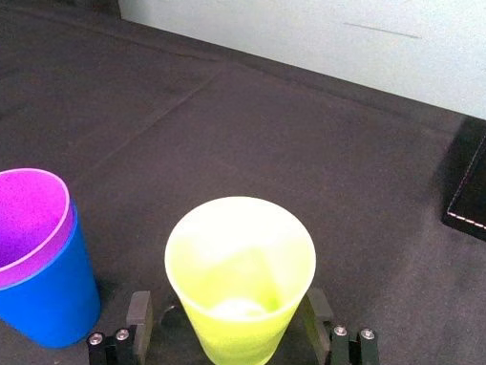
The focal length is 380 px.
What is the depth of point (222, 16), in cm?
79.0
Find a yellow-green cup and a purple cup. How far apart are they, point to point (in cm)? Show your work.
Yellow-green cup: pixel (241, 257), depth ≈ 20.1 cm
Purple cup: pixel (5, 225), depth ≈ 20.1 cm
Difference in the image plane ≈ 12.8 cm
Depth difference = 20.1 - 20.1 = 0.0 cm
Distance = √(difference in the image plane² + depth difference²) = √(12.8² + 0.0²) = 12.8 cm
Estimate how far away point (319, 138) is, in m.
0.343
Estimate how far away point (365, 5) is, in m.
0.598
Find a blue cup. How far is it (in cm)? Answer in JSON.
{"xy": [52, 307], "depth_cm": 18.2}
